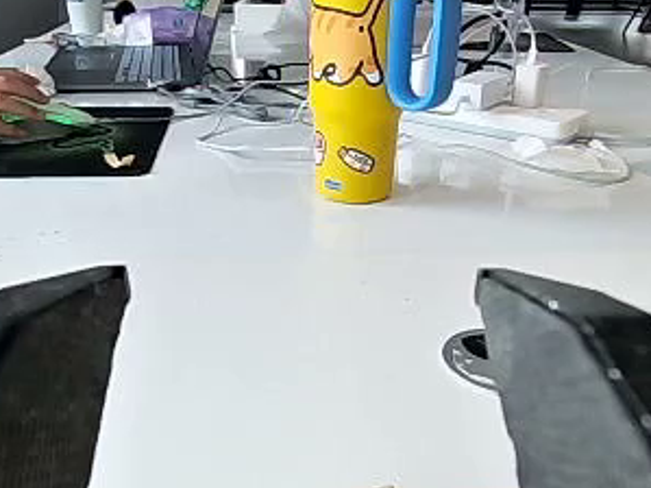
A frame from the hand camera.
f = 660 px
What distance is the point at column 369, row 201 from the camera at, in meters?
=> I'd estimate 0.564 meters.
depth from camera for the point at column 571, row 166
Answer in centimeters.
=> Around 65.3 centimeters.
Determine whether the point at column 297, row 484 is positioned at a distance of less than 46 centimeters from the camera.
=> Yes
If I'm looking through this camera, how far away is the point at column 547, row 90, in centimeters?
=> Roughly 98.0 centimeters.
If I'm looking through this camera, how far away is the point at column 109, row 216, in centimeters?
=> 51.8 centimeters.
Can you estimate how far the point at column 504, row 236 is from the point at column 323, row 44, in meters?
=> That's roughly 0.205 meters.
